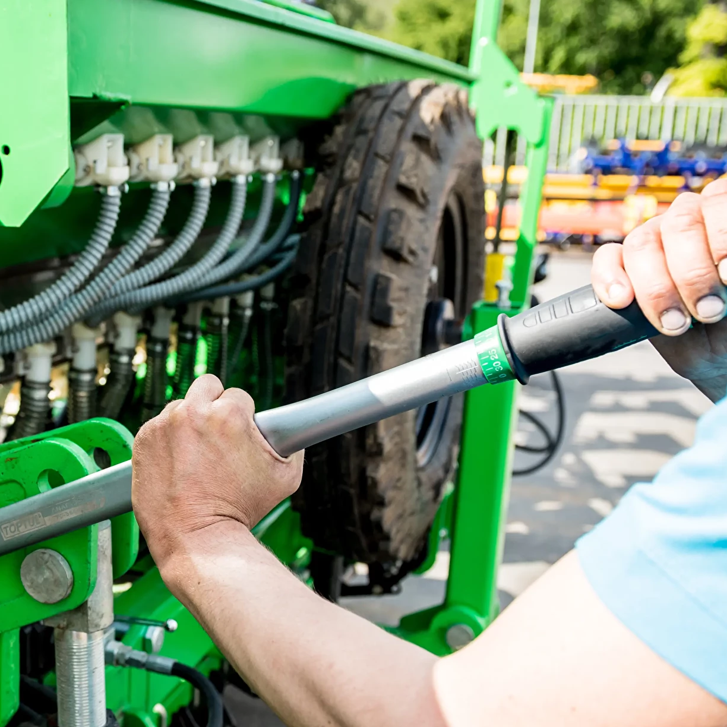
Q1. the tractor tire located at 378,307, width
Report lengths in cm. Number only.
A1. 23.8

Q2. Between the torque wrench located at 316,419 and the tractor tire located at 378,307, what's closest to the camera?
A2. torque wrench

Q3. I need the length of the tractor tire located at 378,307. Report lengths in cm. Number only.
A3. 69.3

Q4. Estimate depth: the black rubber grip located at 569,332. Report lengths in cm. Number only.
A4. 131.5

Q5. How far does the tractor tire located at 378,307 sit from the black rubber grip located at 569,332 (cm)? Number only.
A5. 109.4

